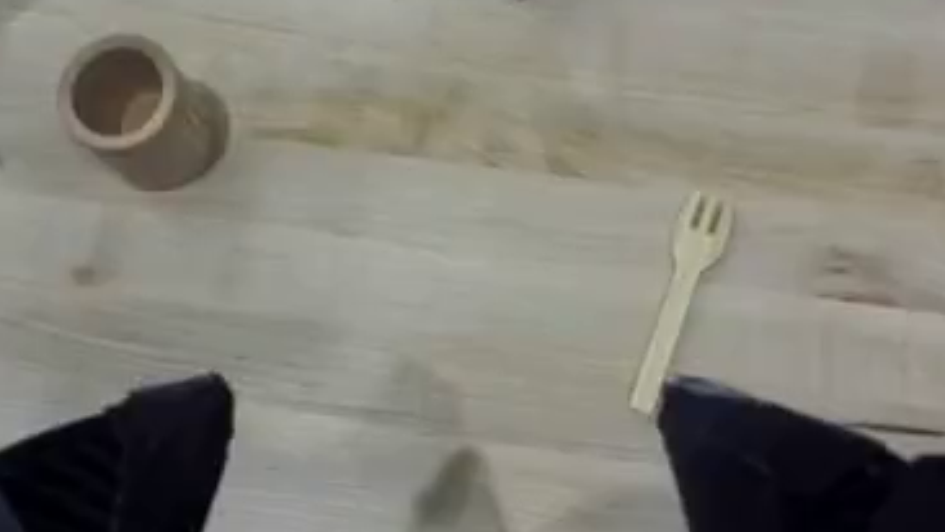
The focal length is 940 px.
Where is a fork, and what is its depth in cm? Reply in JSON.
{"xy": [703, 218], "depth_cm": 46.4}
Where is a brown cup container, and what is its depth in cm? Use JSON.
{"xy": [140, 114], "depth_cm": 47.4}
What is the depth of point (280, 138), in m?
0.491
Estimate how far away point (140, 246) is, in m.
0.485
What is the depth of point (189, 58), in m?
0.503
